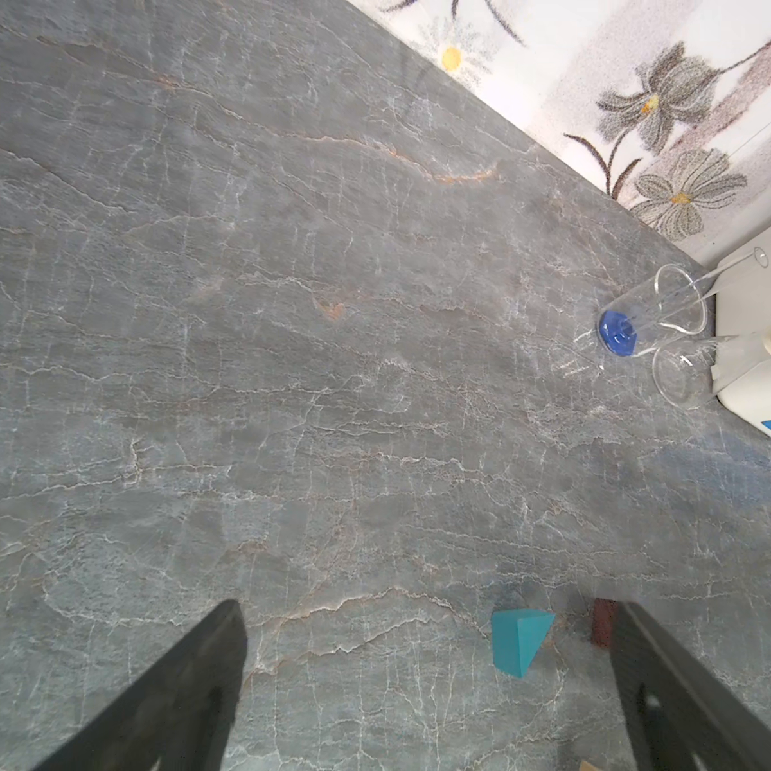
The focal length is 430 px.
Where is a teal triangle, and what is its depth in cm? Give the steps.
Position in the image: (522, 628)
Edges: (498, 668), (527, 609)
Size in pixels = √((527 - 498)² + (668 - 609)²) = 66 px
Real size ≈ 3.8 cm
Distance = focal length · real size / size in pixels = 430 · 3.8 / 66 = 24.8 cm
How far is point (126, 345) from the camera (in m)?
0.235
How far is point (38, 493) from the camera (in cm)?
20.4
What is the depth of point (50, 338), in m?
0.222
